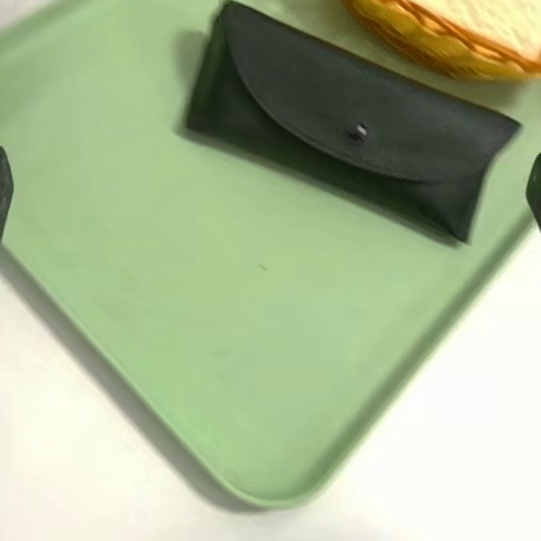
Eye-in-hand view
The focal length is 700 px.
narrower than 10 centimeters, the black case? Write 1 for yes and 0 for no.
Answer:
1
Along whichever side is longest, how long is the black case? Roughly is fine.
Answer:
16 centimeters
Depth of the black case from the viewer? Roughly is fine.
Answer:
35 centimeters
